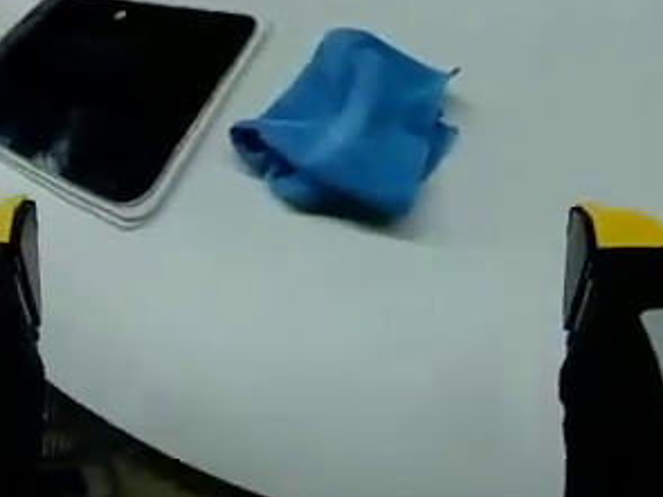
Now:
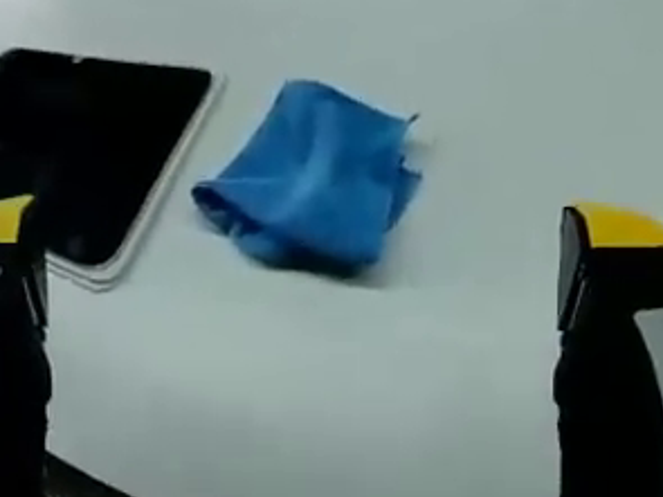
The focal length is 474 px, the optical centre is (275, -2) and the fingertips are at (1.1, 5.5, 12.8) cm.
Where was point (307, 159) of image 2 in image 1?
[344, 108]
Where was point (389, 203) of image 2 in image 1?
[426, 154]
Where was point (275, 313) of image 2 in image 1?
[301, 261]
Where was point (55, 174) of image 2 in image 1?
[92, 112]
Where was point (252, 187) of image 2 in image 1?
[290, 130]
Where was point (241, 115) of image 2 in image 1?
[283, 61]
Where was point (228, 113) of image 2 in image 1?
[270, 59]
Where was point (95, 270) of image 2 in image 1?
[126, 207]
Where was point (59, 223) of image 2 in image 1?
[93, 162]
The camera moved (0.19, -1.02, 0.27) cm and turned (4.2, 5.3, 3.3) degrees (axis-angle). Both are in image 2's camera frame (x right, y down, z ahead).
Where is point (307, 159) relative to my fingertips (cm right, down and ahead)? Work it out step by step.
Match in image 1: (344, 108)
Lens distortion: too large to triangulate
Estimated depth ≈ 22.9 cm
Right of the camera ≈ 1.6 cm
Down from the camera ≈ 8.1 cm
From the fingertips = (right, down, depth) - fingertips = (1.6, 8.1, 22.9) - (1.1, 5.5, 12.8) = (0.5, 2.6, 10.1) cm
If I closed now, would that point be between the fingertips? no
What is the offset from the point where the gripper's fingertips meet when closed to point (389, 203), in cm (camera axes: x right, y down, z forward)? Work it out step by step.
Match in image 1: (426, 154)
Lens distortion: too large to triangulate
Estimated depth ≈ 19.8 cm
Right of the camera ≈ 5.2 cm
Down from the camera ≈ 9.4 cm
From the fingertips = (right, down, depth) - fingertips = (5.2, 9.4, 19.8) - (1.1, 5.5, 12.8) = (4.1, 3.9, 7.0) cm
If I closed now, would that point be between the fingertips? no
